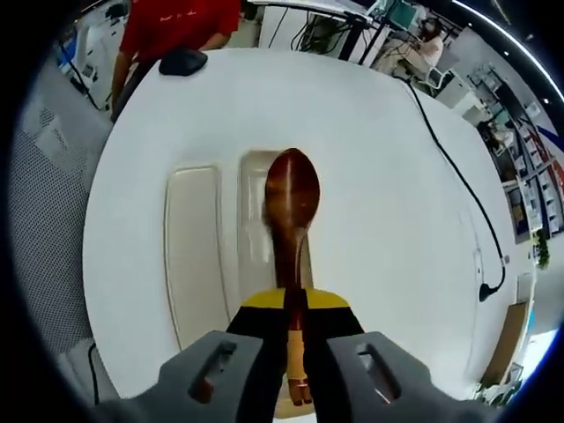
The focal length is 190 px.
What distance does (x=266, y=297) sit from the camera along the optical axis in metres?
0.091

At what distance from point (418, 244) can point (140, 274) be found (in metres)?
0.293

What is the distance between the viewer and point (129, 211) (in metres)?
0.133

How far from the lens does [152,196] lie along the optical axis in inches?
5.66

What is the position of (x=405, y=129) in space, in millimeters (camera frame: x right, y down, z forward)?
(197, -131, 255)

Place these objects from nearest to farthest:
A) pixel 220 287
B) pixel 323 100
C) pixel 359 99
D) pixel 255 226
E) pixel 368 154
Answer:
pixel 220 287 → pixel 255 226 → pixel 368 154 → pixel 323 100 → pixel 359 99

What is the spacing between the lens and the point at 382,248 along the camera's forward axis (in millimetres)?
171

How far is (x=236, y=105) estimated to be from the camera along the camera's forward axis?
0.199 meters

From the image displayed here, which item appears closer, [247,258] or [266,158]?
[247,258]

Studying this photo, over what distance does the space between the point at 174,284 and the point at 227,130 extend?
6.34 inches

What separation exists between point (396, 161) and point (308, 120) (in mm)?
129

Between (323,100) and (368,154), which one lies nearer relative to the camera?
(368,154)

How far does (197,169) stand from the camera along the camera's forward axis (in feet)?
0.530

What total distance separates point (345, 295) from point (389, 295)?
0.054 meters

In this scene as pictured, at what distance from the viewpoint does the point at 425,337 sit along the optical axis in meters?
0.142

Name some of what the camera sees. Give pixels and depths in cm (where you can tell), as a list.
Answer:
- black cable [463, 181]
- flat case lid [192, 256]: 13.5 cm
- black mouse [181, 60]
- red shirt [176, 19]
- dark wooden spoon [293, 189]: 13.9 cm
- round white table [379, 159]: 21.2 cm

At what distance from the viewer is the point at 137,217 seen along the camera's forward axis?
0.134 m

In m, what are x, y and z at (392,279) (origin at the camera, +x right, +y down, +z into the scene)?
(0.105, 0.075, 0.161)
